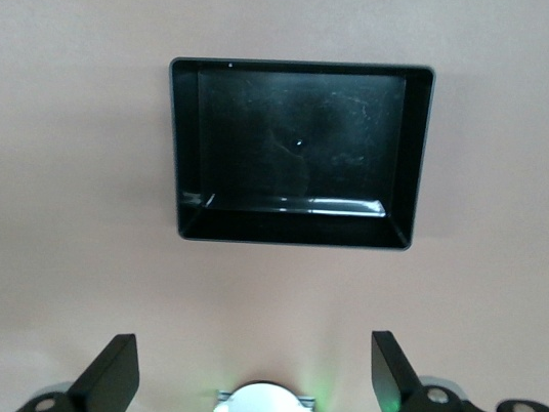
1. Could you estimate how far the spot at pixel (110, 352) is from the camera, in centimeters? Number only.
13.5
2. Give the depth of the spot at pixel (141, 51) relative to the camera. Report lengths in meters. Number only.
0.571
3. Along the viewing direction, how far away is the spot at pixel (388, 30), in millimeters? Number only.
533
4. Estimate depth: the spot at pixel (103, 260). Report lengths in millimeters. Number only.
696
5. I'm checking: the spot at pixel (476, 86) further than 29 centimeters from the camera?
Yep.
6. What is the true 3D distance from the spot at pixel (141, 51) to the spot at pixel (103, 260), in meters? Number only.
0.358
